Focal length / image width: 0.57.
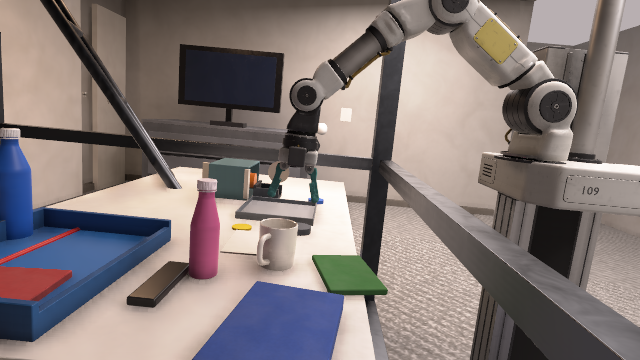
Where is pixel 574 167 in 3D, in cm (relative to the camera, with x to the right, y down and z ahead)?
(45.6, -2.2, 66.8)

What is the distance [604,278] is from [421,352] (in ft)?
7.117

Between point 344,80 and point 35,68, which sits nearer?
point 344,80

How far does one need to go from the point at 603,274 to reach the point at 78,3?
17.832 ft

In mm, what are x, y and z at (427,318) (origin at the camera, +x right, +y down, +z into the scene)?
(604, 778, 2097)

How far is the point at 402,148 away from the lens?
489.5 cm

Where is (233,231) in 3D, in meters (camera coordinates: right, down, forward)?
(-0.223, 0.133, 0.963)

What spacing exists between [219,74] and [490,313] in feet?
11.886

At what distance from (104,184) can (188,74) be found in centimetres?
174.0

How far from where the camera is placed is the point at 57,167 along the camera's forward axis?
3.661 meters

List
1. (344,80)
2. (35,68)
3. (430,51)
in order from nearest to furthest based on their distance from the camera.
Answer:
(344,80)
(35,68)
(430,51)

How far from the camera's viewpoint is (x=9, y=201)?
742 millimetres

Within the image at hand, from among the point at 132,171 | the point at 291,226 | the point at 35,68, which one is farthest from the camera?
the point at 132,171

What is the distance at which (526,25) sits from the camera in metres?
4.608

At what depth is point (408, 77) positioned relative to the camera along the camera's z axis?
4752 mm

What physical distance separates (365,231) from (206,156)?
2.633 m

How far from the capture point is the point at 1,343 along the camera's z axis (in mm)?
456

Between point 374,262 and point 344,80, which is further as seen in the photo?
point 374,262

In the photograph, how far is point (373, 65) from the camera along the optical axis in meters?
4.743

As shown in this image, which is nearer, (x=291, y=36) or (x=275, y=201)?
(x=275, y=201)

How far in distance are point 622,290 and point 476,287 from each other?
1.183 meters

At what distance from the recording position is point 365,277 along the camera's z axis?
0.722 meters

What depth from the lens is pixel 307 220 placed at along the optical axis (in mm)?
1074
